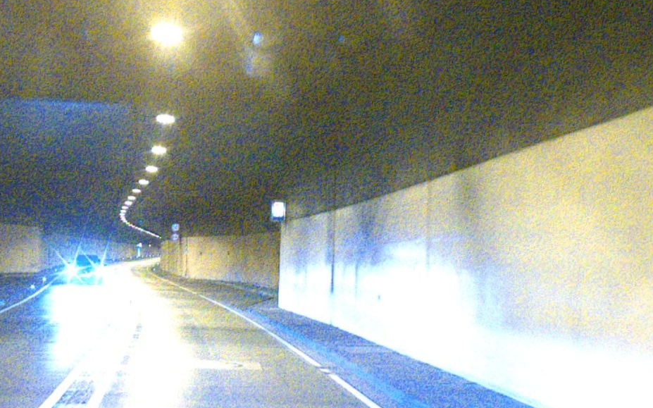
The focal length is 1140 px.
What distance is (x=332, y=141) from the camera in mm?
27732

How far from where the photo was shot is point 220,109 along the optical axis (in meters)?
27.4

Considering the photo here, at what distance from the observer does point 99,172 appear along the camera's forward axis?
5025 centimetres

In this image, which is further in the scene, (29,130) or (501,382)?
(29,130)

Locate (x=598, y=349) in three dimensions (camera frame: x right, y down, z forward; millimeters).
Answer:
(2414, 1234, 10256)

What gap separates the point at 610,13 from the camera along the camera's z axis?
1037cm

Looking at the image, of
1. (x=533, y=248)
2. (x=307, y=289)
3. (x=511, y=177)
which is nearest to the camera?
(x=533, y=248)

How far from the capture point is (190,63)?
21.1m

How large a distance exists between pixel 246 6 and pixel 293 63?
7300 mm

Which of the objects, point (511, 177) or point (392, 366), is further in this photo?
point (392, 366)

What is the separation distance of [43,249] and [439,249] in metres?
65.0

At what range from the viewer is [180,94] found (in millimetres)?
25288

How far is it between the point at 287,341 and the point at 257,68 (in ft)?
16.4

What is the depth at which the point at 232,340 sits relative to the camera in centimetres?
2200

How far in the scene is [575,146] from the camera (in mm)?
11122

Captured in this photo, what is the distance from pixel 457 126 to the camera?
15.7 metres

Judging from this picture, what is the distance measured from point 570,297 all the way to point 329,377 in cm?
502

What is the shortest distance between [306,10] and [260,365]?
4.91 metres

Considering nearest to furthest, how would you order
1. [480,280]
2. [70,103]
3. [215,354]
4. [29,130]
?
[480,280] < [215,354] < [70,103] < [29,130]

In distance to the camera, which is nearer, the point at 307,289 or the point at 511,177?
the point at 511,177

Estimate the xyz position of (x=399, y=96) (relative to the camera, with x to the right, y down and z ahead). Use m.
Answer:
(1.24, -1.73, 19.65)

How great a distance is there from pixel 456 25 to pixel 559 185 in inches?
197

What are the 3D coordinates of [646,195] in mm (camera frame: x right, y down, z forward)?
(2557, -60, 9341)
